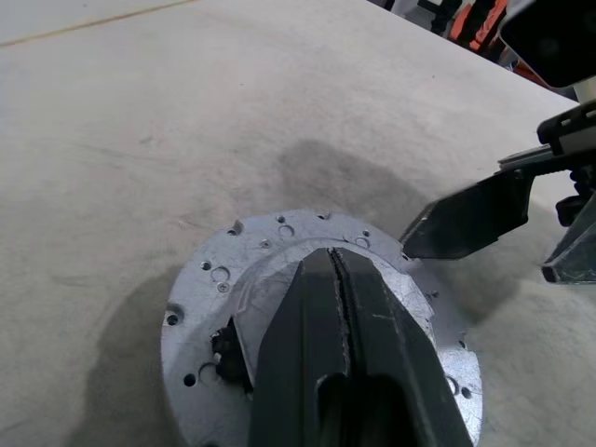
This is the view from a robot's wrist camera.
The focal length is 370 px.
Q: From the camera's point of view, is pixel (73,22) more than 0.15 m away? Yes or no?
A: yes
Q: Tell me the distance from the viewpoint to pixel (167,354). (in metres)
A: 0.089 m
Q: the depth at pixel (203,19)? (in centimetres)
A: 27.8 cm
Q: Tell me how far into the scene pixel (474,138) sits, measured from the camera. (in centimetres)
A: 28.7 cm
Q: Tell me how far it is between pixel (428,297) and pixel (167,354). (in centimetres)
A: 8.0 cm
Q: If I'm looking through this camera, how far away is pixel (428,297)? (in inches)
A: 4.6 in
